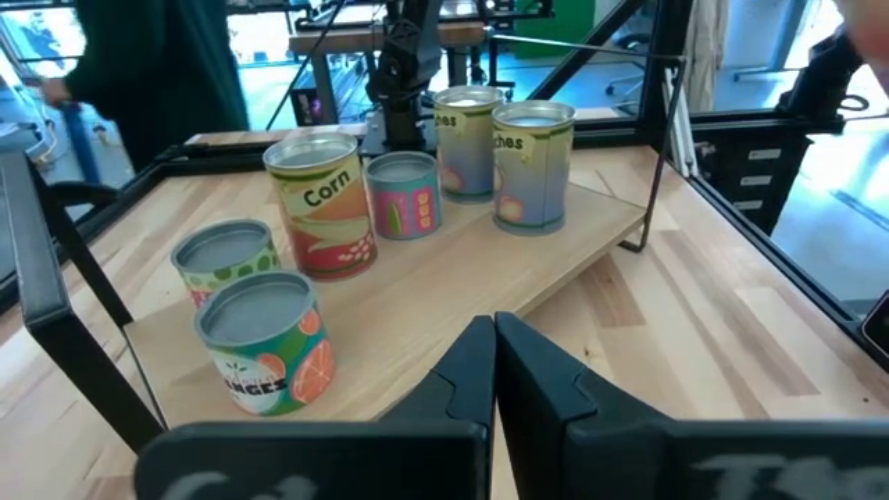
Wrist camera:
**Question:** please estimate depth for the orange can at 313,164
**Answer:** ~30.4 centimetres

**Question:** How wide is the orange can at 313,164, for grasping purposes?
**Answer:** ~6.1 centimetres

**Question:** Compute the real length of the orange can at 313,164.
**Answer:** ~11.1 centimetres

